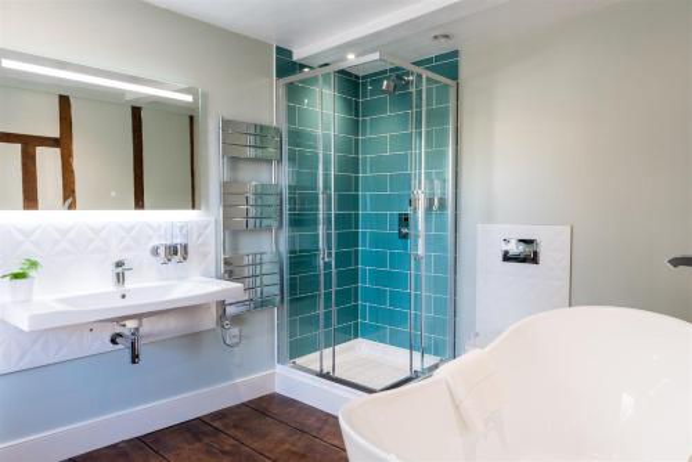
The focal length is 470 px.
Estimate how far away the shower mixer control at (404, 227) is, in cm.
361.1
